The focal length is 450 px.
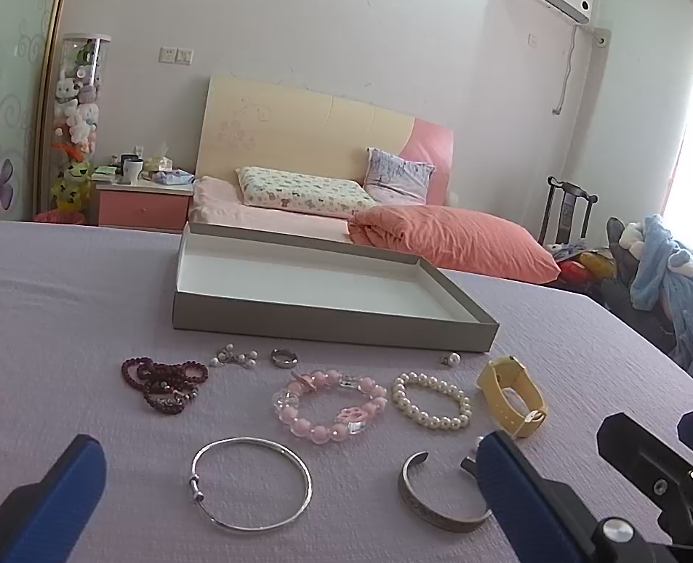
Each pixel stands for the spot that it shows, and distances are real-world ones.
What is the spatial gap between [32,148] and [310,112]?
4.872 feet

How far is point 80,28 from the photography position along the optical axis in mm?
1730

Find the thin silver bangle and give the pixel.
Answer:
(251, 492)

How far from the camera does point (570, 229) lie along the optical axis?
269.8 cm

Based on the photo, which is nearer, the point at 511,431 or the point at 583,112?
the point at 511,431

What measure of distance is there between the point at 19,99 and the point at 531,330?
6.940ft

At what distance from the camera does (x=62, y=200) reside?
6.140 ft

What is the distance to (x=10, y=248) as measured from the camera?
0.410 metres

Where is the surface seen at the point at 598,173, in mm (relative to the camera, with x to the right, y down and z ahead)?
(1826, -793, 2793)

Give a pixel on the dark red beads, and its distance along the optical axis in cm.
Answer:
[163,381], 27.9 cm

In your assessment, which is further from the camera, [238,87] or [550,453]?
[238,87]

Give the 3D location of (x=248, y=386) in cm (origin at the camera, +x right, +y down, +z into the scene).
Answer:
(-7.0, 7.5, 31.1)

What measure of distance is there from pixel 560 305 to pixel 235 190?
174.5cm

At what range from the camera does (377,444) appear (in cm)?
28.6

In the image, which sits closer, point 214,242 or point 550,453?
point 550,453

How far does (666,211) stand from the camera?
2257 mm

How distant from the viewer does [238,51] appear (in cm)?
209.0

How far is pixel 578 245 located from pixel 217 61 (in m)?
2.338

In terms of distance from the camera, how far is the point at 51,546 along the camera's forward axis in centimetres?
6.3
